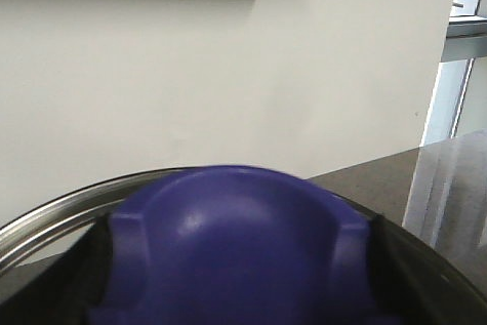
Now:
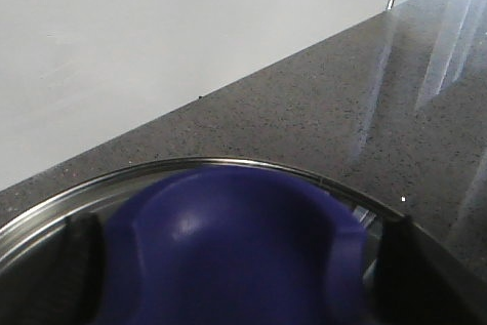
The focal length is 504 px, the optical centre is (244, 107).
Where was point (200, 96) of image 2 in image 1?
hidden
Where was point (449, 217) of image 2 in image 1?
hidden
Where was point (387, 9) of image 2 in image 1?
[420, 146]
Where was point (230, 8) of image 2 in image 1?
[288, 129]
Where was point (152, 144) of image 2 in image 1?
hidden
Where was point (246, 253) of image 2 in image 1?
moved
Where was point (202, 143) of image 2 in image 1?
hidden
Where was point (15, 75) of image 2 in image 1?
[144, 155]
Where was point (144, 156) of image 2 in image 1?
hidden
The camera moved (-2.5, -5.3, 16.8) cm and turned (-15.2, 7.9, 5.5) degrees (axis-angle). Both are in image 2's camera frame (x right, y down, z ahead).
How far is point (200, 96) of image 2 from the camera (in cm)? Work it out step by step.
Same point in image 1: hidden, so can't triangulate
Estimated depth: about 49.0 cm
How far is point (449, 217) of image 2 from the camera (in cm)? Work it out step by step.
Same point in image 1: hidden, so can't triangulate
Estimated depth: about 39.1 cm
